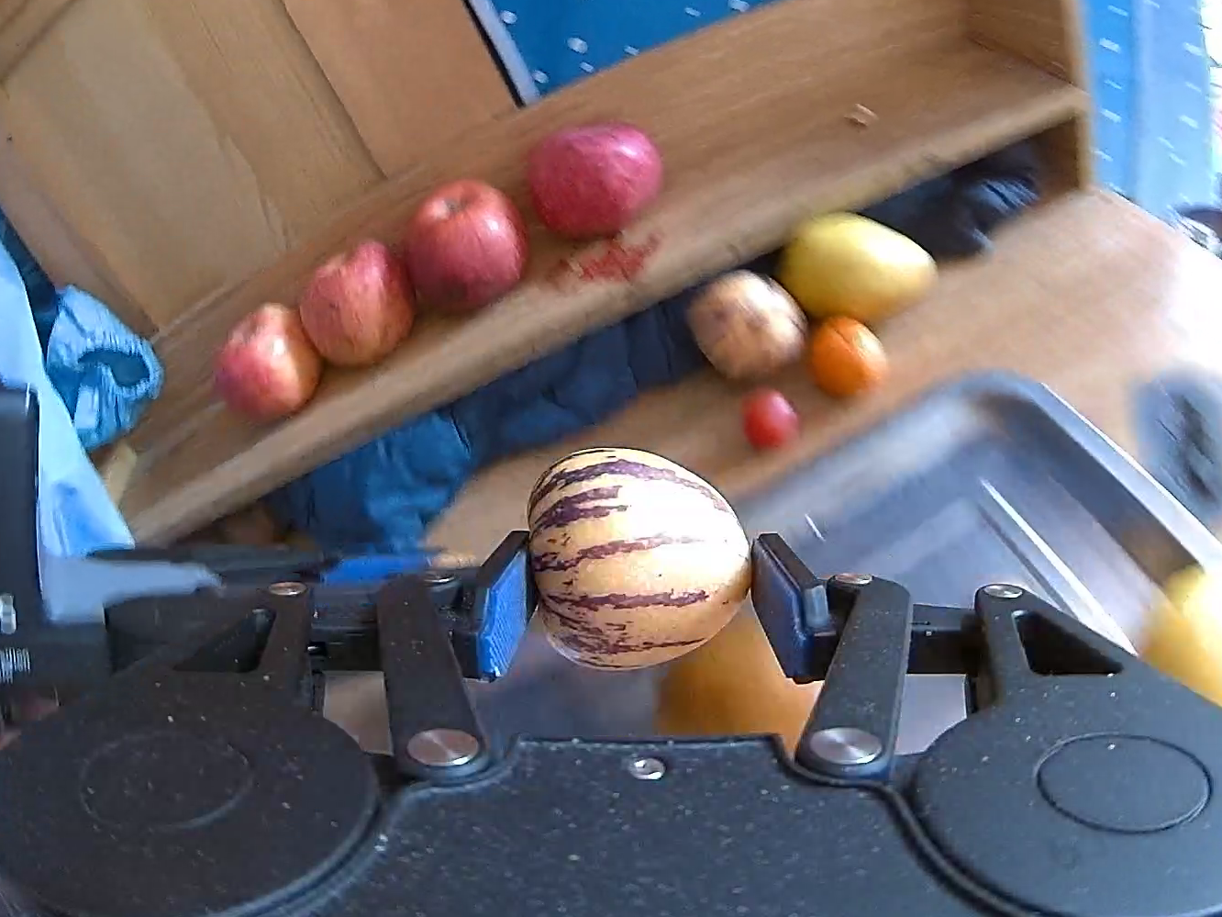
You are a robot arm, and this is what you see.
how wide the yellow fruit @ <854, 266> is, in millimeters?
65
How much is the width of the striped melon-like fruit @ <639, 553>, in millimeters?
43
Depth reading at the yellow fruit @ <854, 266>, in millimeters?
305
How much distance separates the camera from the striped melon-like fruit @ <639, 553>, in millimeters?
123
